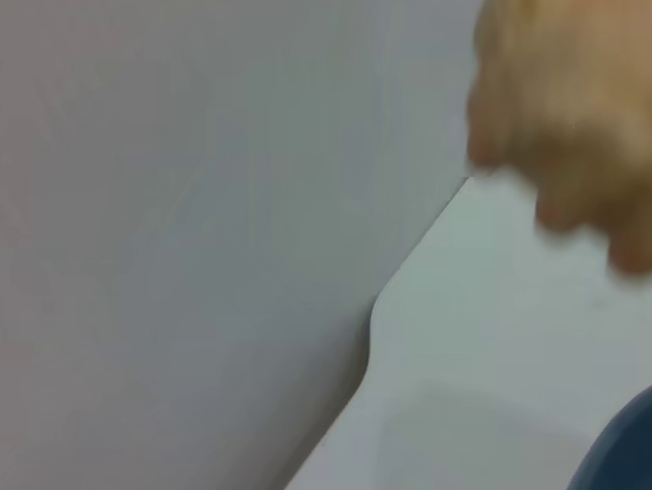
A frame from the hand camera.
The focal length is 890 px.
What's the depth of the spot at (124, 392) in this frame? ~32.6cm
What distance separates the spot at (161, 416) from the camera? ~34.5cm
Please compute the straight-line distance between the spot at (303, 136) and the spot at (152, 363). ~11.1cm
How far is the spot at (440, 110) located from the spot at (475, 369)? ~13.4cm
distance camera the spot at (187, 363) ~35.0cm
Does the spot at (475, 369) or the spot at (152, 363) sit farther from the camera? The spot at (475, 369)
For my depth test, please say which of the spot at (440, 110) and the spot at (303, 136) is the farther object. The spot at (440, 110)
